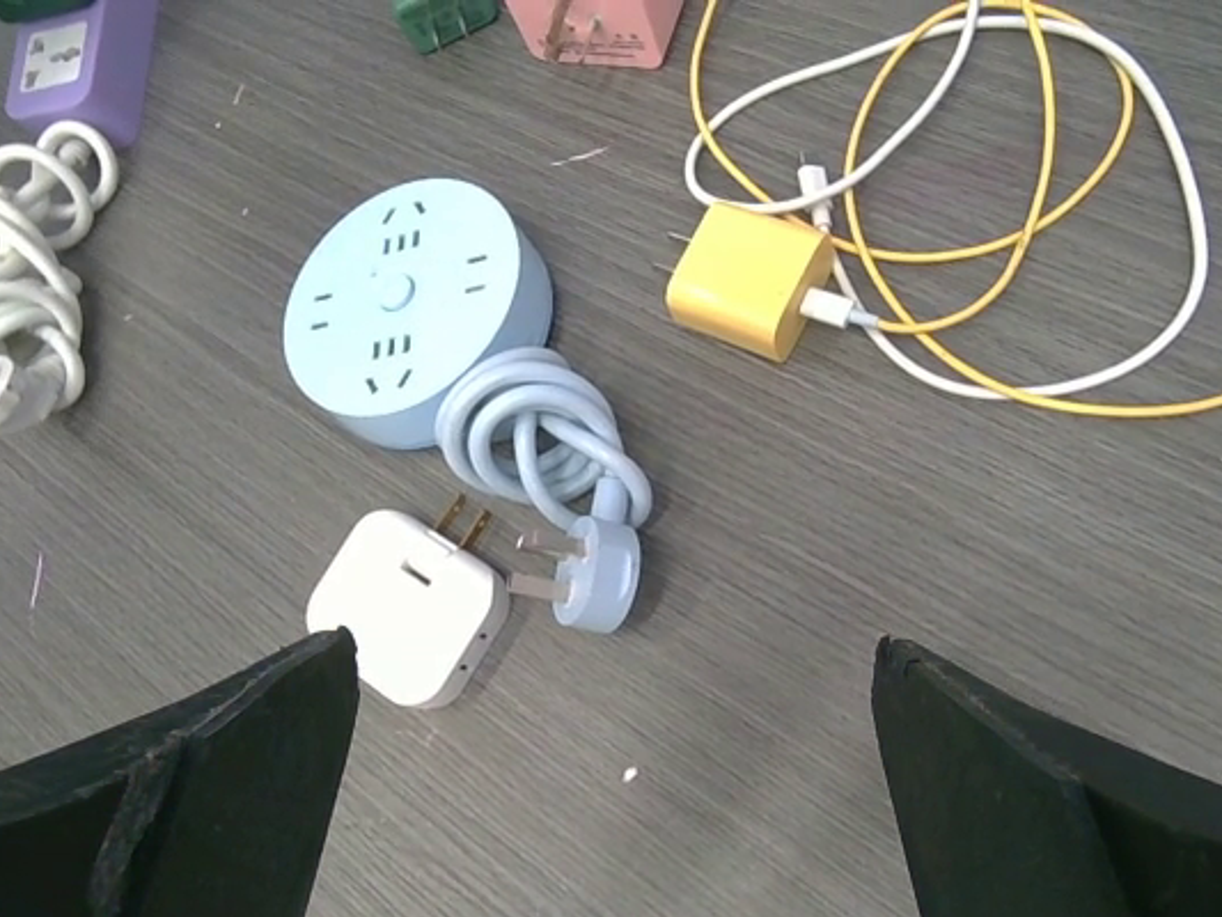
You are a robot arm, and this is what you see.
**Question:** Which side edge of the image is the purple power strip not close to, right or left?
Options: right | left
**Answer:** right

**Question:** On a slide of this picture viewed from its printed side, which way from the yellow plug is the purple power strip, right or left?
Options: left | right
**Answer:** left

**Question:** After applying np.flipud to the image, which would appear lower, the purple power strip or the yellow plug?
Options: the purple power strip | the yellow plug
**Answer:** the purple power strip

